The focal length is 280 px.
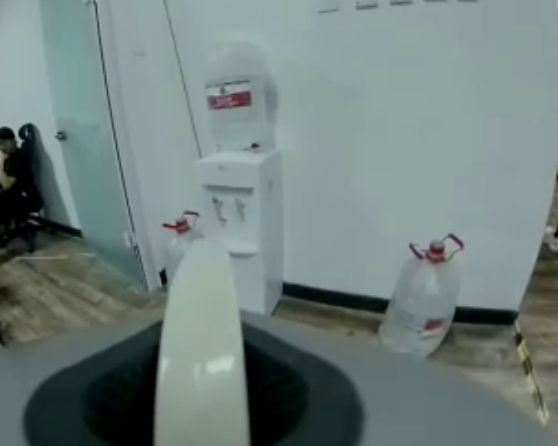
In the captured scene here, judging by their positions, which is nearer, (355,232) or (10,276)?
(355,232)

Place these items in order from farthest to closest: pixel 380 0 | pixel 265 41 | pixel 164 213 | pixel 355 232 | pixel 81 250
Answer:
pixel 81 250
pixel 164 213
pixel 355 232
pixel 265 41
pixel 380 0

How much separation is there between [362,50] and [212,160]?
0.742m

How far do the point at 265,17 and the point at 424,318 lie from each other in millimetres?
1373

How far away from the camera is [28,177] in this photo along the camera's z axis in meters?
1.862

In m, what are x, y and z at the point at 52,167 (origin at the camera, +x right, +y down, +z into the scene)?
(-1.910, -0.417, 1.834)

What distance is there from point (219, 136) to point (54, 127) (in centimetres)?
162.3

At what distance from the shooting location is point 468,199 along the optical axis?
1082 millimetres

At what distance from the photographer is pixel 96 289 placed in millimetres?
1527

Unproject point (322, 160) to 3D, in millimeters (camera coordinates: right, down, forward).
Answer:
(193, -267, 1206)

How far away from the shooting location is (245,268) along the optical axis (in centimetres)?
124.3

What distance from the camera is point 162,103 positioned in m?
1.287

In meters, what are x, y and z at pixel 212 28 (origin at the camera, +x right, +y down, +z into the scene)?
(-0.278, -0.897, 1.063)

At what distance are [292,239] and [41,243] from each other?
230.6 cm

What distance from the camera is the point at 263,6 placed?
0.967 m

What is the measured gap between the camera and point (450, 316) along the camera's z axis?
108.6 centimetres

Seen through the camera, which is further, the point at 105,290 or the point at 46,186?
the point at 46,186

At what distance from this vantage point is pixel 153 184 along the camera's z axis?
140.3cm

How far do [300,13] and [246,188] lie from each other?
751 millimetres

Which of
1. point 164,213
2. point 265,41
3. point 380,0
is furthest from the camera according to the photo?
point 164,213

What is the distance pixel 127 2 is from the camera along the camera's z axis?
972 mm

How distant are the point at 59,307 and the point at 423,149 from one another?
2058 millimetres

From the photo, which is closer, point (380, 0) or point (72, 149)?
point (380, 0)
